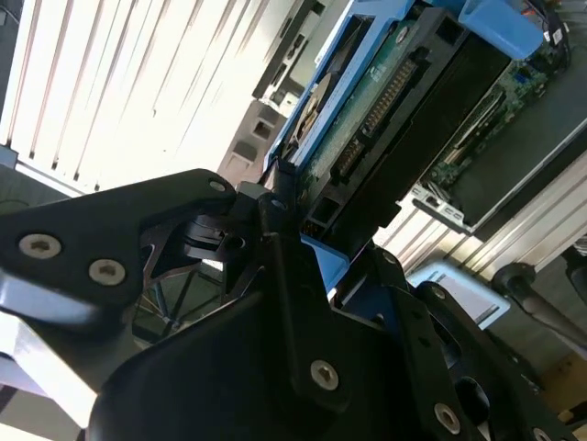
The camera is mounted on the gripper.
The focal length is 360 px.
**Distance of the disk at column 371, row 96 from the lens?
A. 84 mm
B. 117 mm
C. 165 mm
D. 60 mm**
B.

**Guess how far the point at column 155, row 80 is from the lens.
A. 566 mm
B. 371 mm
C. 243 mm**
A.

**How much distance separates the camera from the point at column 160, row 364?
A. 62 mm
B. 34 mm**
A.

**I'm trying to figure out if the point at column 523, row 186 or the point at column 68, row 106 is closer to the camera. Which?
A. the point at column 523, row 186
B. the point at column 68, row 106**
A.

